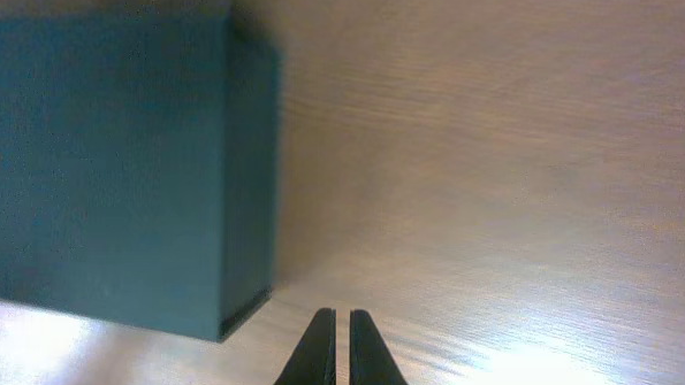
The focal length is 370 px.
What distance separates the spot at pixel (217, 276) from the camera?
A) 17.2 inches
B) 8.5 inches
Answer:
B
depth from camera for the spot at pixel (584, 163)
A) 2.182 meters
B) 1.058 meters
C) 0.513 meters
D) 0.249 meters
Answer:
D
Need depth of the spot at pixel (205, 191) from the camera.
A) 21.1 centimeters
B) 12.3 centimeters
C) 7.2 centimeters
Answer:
A
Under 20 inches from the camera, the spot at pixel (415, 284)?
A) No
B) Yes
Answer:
B
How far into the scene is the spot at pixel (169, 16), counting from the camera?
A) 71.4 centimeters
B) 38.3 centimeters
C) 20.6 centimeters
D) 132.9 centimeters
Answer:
C
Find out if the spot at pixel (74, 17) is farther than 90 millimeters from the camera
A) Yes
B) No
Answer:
A
